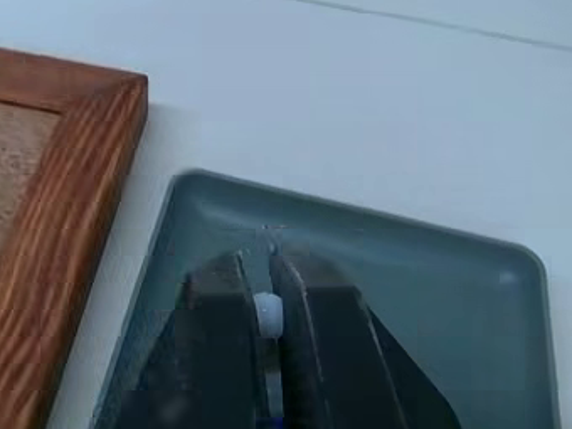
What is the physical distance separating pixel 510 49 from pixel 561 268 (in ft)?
0.289

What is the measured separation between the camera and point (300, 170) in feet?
0.593

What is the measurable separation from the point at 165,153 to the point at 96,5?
6.6 cm

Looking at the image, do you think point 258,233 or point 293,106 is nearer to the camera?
point 258,233

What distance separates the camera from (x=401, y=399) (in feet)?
0.229

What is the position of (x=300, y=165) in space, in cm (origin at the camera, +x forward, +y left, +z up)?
(18.2, -0.4, 1.3)

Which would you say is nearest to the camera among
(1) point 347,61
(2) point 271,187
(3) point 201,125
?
(2) point 271,187

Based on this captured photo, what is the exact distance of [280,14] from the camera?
222 mm

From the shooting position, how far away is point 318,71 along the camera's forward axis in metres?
0.208

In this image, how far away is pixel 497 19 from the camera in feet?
0.798

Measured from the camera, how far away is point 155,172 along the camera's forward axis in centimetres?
17.0

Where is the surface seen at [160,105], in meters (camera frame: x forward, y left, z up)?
(0.184, 0.035, 0.031)

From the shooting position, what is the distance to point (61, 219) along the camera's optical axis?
0.144 m

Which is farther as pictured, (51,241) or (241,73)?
(241,73)

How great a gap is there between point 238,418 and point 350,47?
17.3 centimetres

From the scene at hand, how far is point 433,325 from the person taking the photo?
0.510 ft

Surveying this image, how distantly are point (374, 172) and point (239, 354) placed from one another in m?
0.122

